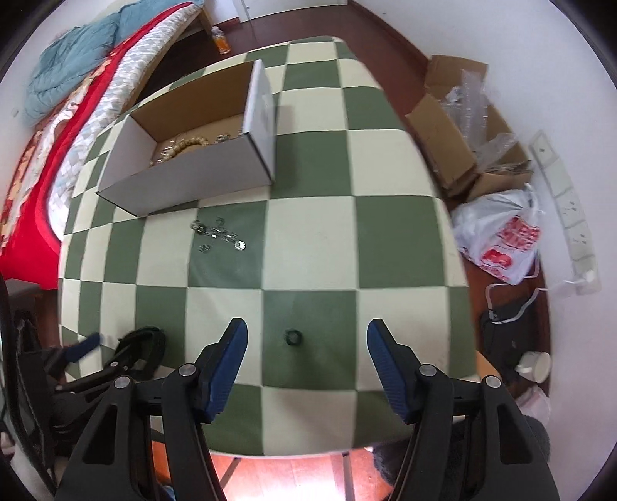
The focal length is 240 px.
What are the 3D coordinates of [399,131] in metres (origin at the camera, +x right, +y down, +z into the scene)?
(0.096, -0.136, 0.208)

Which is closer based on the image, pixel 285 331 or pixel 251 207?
pixel 285 331

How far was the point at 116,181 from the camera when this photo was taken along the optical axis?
18.9 centimetres

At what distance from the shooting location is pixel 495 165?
48.1cm

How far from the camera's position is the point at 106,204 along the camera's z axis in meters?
0.251

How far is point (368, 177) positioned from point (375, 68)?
43.19 inches

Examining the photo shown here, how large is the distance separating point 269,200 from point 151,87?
179.6cm

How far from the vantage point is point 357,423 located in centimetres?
15.6

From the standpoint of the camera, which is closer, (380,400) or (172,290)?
(380,400)

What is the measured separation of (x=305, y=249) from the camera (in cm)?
19.4

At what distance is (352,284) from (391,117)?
7.40 inches

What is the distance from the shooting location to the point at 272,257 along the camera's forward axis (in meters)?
0.196

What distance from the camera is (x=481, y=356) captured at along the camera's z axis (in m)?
0.201

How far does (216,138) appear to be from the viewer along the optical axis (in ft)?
0.776

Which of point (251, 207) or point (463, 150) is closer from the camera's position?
point (251, 207)

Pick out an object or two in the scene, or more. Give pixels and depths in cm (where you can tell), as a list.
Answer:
- white cup (536,366)
- beaded bracelet (185,145)
- small black ring (293,337)
- cardboard box (185,181): 18.6 cm
- silver chain (218,235)
- plastic bag (501,239): 43.4 cm

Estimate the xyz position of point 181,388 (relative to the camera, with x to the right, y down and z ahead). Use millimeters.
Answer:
(-40, 40, 60)

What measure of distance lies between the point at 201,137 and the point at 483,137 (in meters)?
0.810
